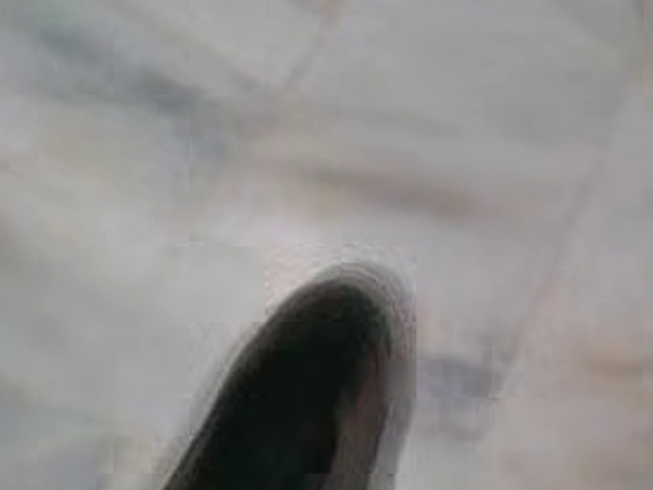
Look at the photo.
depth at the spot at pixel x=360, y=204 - 932 millimetres
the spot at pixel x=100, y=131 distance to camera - 962 millimetres
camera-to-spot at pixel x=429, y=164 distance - 957 millimetres
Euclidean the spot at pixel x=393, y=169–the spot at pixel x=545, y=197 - 154 millimetres
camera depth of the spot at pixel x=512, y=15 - 1065 millimetres
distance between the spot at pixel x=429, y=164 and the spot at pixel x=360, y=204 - 84 millimetres
